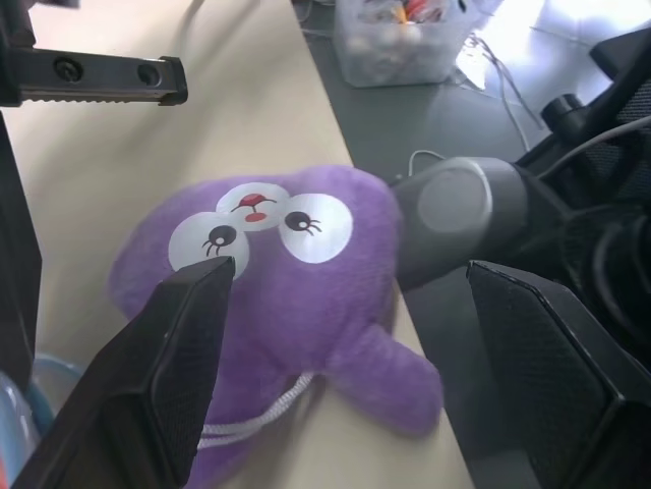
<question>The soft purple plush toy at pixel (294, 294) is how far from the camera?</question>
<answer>5.6 inches.</answer>
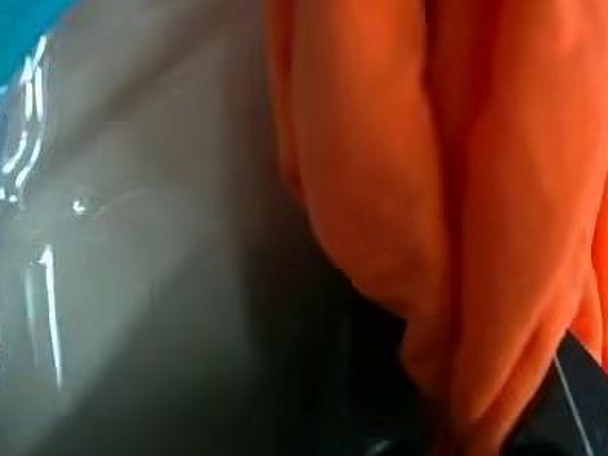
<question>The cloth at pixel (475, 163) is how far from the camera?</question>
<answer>2.3 inches.</answer>
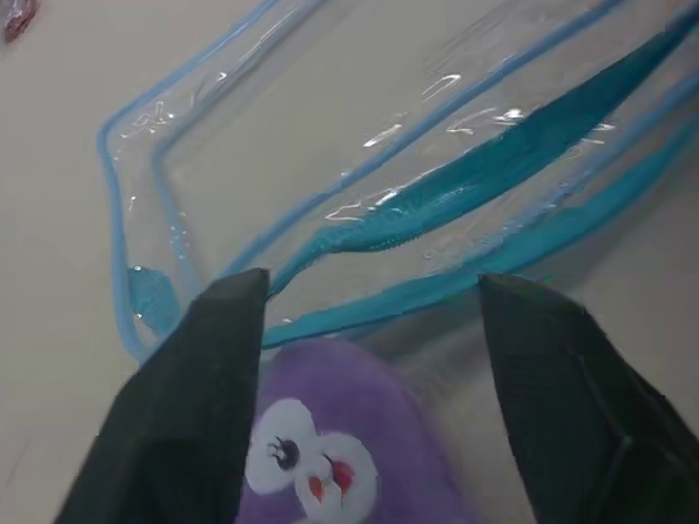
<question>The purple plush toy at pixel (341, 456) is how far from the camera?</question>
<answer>4.4 inches.</answer>
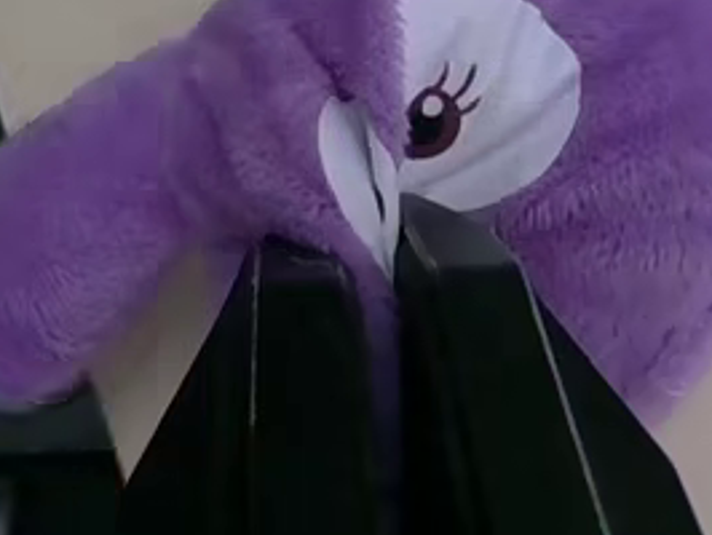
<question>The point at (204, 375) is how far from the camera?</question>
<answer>2.8 inches.</answer>
